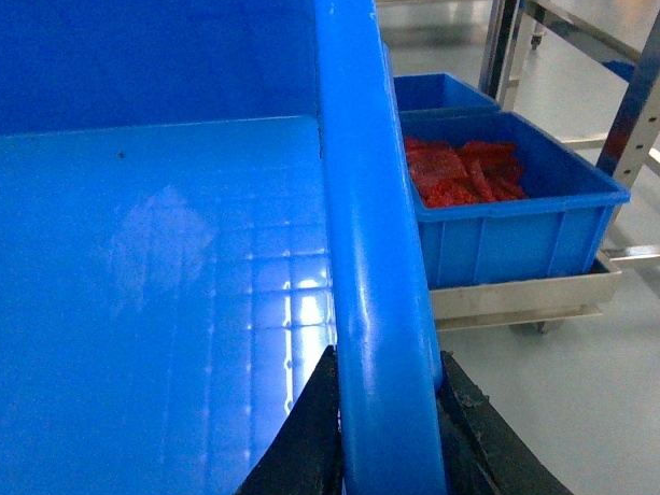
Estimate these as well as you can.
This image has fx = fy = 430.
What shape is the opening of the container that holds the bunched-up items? Roughly rectangular
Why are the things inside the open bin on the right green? They're red, not green.
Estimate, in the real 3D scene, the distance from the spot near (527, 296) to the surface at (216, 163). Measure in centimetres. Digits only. 71
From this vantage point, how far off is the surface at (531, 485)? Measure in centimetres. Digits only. 6
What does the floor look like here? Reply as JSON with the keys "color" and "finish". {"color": "grey", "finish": "smooth"}
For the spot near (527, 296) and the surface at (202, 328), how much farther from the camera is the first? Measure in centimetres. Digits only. 57
